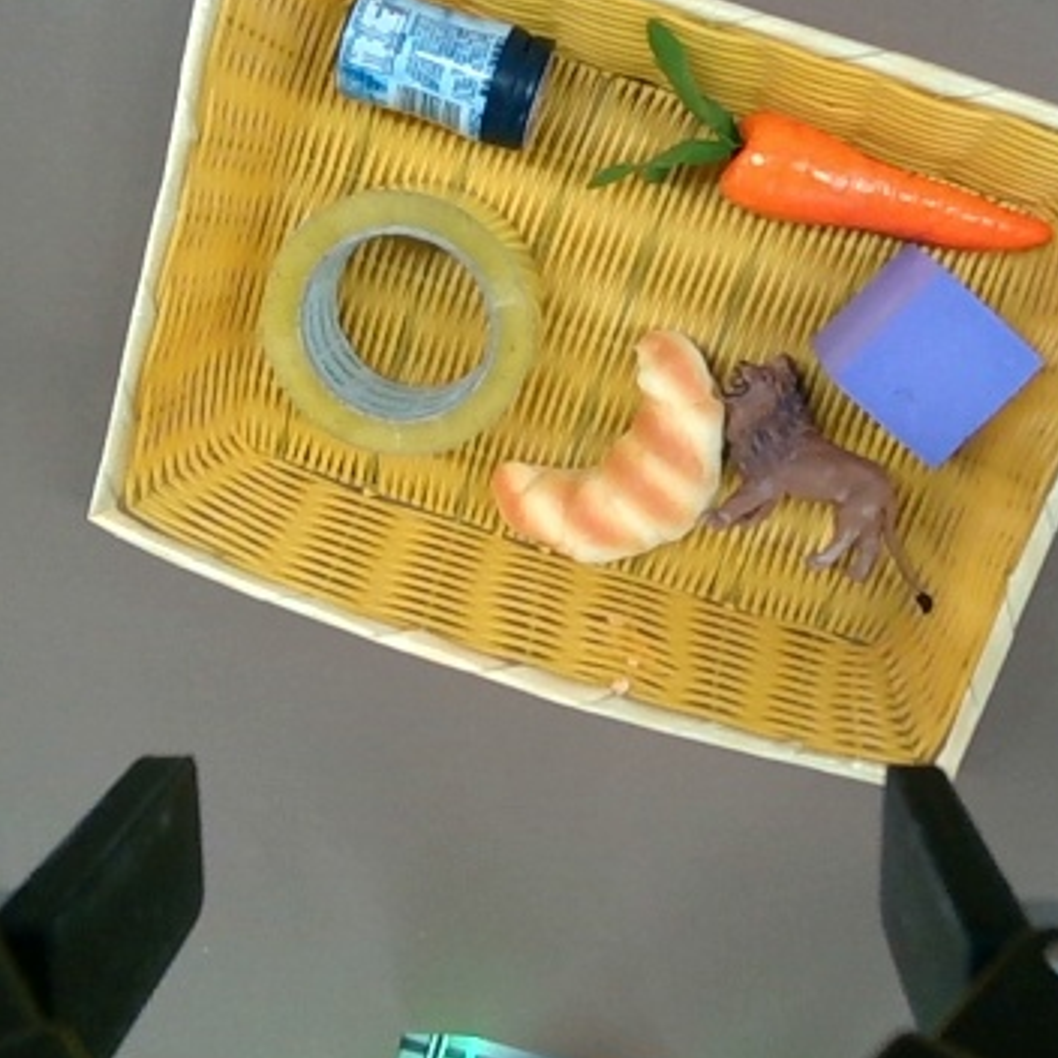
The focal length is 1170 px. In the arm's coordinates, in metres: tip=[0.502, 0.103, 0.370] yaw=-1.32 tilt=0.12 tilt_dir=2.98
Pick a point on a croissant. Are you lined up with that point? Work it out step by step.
Croissant: pixel (626, 506)
Going straight down, the gripper lands at: (635, 320)
Offset right in the image: about -0.003 m
Offset up in the image: about -0.076 m
Image right, in the arm's axes = (cos(yaw), sin(yaw)) = (cos(-1.32), sin(-1.32)) = (0.248, -0.969)
Image up, in the arm's axes = (-sin(yaw), cos(yaw)) = (0.969, 0.248)
Move = offset right * image right + offset up * image up = -0.003 * (0.248, -0.969) + (-0.076) * (0.969, 0.248) = (-0.074, -0.016) m
New position = tip + move = (0.502, 0.103) + (-0.074, -0.016) = (0.428, 0.087) m
Length of the move = sqrt((-0.074)^2 + (-0.016)^2) = 0.076 m
Lined up (within 0.02 m)? 0.076 >= 0.02, so no
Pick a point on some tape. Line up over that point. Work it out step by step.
Tape: pixel (371, 410)
Going straight down, the gripper lands at: (635, 320)
Offset right in the image: about -0.110 m
Offset up in the image: about -0.031 m
Image right, in the arm's axes = (cos(yaw), sin(yaw)) = (cos(-1.32), sin(-1.32)) = (0.248, -0.969)
Image up, in the arm's axes = (-sin(yaw), cos(yaw)) = (0.969, 0.248)
Move = offset right * image right + offset up * image up = -0.110 * (0.248, -0.969) + (-0.031) * (0.969, 0.248) = (-0.057, 0.099) m
New position = tip + move = (0.502, 0.103) + (-0.057, 0.099) = (0.445, 0.202) m
Length of the move = sqrt((-0.057)^2 + 0.099^2) = 0.114 m
Lined up already (within 0.02 m)? 0.114 >= 0.02, so no
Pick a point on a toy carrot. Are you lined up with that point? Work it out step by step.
Toy carrot: pixel (798, 175)
Going straight down, the gripper lands at: (635, 320)
Offset right in the image: about 0.068 m
Offset up in the image: about 0.065 m
Image right, in the arm's axes = (cos(yaw), sin(yaw)) = (cos(-1.32), sin(-1.32)) = (0.248, -0.969)
Image up, in the arm's axes = (-sin(yaw), cos(yaw)) = (0.969, 0.248)
Move = offset right * image right + offset up * image up = 0.068 * (0.248, -0.969) + 0.065 * (0.969, 0.248) = (0.080, -0.050) m
New position = tip + move = (0.502, 0.103) + (0.080, -0.050) = (0.582, 0.053) m
Length of the move = sqrt(0.080^2 + (-0.050)^2) = 0.094 m
Lined up (within 0.02 m)? 0.094 >= 0.02, so no
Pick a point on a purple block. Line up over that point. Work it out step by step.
Purple block: pixel (918, 350)
Going straight down, the gripper lands at: (635, 320)
Offset right in the image: about 0.113 m
Offset up in the image: about -0.001 m
Image right, in the arm's axes = (cos(yaw), sin(yaw)) = (cos(-1.32), sin(-1.32)) = (0.248, -0.969)
Image up, in the arm's axes = (-sin(yaw), cos(yaw)) = (0.969, 0.248)
Move = offset right * image right + offset up * image up = 0.113 * (0.248, -0.969) + (-0.001) * (0.969, 0.248) = (0.027, -0.110) m
New position = tip + move = (0.502, 0.103) + (0.027, -0.110) = (0.529, -0.007) m
Length of the move = sqrt(0.027^2 + (-0.110)^2) = 0.113 m
Lined up already (within 0.02 m)? 0.113 >= 0.02, so no
